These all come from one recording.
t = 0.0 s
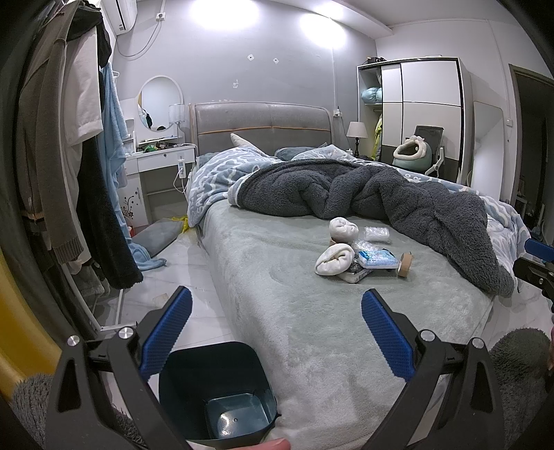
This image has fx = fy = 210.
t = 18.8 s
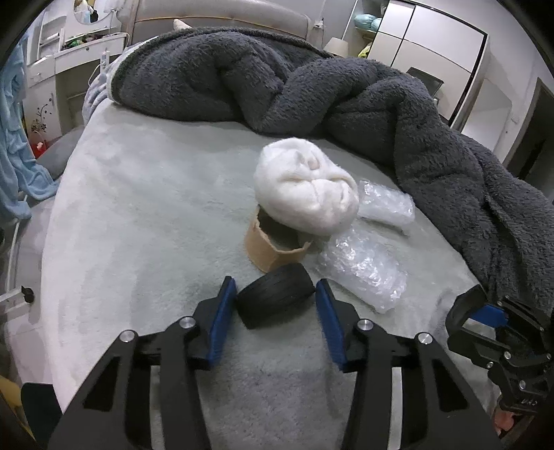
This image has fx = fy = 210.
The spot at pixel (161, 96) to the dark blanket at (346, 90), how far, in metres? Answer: About 0.26 metres apart.
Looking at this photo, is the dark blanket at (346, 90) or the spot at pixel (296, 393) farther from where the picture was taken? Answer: That would be the dark blanket at (346, 90).
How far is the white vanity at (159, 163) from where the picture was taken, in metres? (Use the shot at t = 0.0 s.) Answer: It's 1.45 metres away.
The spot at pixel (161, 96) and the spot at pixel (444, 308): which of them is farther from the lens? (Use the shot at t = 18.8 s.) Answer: The spot at pixel (161, 96) is further.
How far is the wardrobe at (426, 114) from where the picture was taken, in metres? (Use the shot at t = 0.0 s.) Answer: 1.62 metres or so.
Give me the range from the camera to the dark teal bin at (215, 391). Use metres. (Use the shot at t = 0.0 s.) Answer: 0.48 metres, roughly.
